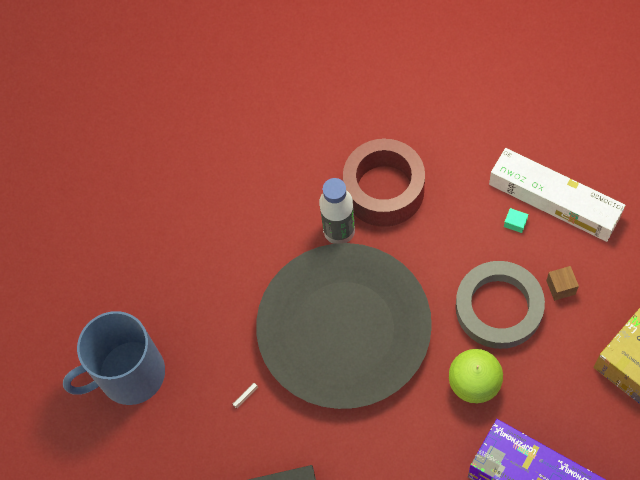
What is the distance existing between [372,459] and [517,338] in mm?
243

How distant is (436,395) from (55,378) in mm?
504

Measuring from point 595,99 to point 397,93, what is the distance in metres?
0.283

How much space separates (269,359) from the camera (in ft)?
4.873

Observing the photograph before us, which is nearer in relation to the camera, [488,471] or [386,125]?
[488,471]

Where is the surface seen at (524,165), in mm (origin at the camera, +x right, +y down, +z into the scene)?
(279, -102, 1556)

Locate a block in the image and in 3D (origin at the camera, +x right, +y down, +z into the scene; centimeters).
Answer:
(516, 220), at (26.6, -2.6, 154.7)

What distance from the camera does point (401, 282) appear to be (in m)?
1.522

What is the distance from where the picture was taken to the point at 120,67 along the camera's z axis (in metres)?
1.710

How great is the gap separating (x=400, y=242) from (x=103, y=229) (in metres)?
0.416

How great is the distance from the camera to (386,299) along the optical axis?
5.006 feet

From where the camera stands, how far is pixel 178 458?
1461mm

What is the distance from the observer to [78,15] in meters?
1.754

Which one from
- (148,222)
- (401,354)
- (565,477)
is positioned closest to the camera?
(565,477)

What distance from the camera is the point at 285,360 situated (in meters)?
1.492

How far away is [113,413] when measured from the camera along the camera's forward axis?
1.491m

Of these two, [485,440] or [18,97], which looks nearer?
[485,440]

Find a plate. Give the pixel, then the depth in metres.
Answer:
[343, 325], 1.516 metres

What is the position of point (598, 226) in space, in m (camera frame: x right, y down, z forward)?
(0.371, -0.018, 1.520)
